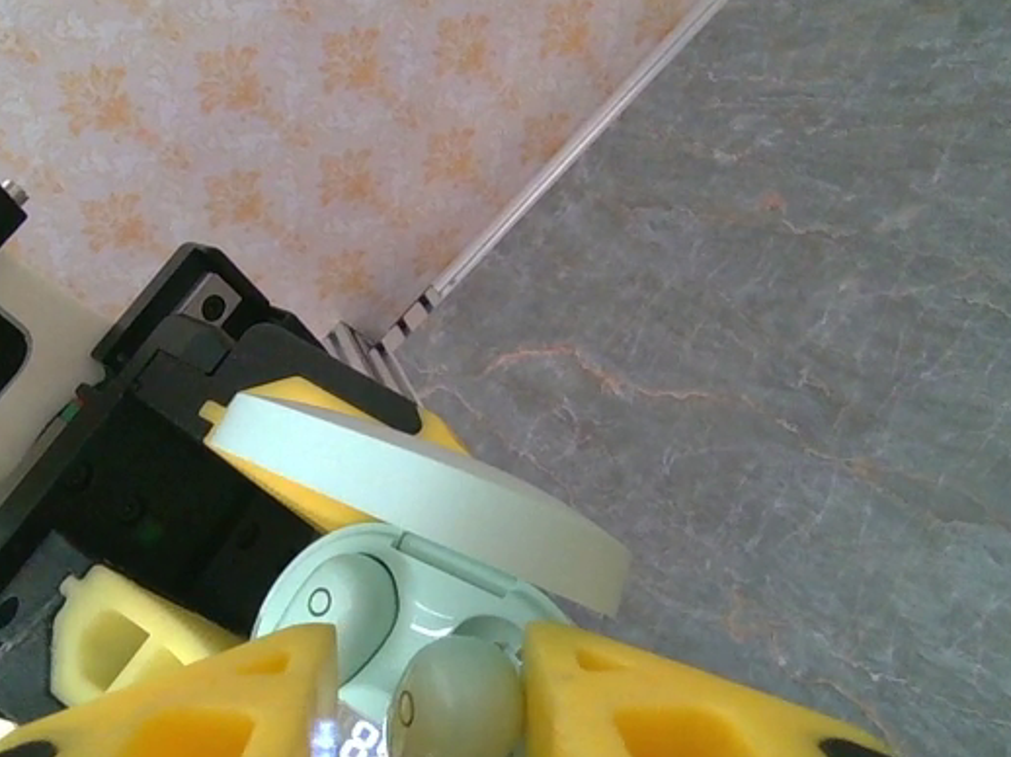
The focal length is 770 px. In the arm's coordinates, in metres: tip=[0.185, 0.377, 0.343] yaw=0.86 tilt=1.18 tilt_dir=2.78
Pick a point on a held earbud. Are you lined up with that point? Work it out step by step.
Held earbud: at (453, 715)
Spot straight below the gripper: (434, 659)
Gap right in the image ≈ 0.004 m
Gap up in the image ≈ -0.007 m
Image right, in the arm's axes = (cos(yaw), sin(yaw)) = (cos(0.86), sin(0.86)) = (0.652, 0.758)
Image up, in the arm's axes = (-sin(yaw), cos(yaw)) = (-0.758, 0.652)
Move = gap right · image right + gap up · image up = 0.004 · (0.652, 0.758) + (-0.007) · (-0.758, 0.652) = (0.008, -0.002) m
Target = tip + move = (0.185, 0.377) + (0.008, -0.002) = (0.193, 0.375) m
Distance to move = √(0.008² + (-0.002)²) = 0.008 m
Lined up (within 0.02 m)? 0.008 < 0.02, so yes
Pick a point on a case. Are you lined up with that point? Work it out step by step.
Case: at (463, 584)
Spot straight below the gripper: (434, 659)
Gap right in the image ≈ -0.003 m
Gap up in the image ≈ 0.012 m
Image right, in the arm's axes = (cos(yaw), sin(yaw)) = (cos(0.86), sin(0.86)) = (0.652, 0.758)
Image up, in the arm's axes = (-sin(yaw), cos(yaw)) = (-0.758, 0.652)
Move = gap right · image right + gap up · image up = -0.003 · (0.652, 0.758) + 0.012 · (-0.758, 0.652) = (-0.011, 0.006) m
Target = tip + move = (0.185, 0.377) + (-0.011, 0.006) = (0.174, 0.383) m
Distance to move = √((-0.011)² + 0.006²) = 0.013 m
Lined up (within 0.02 m)? 0.013 < 0.02, so yes
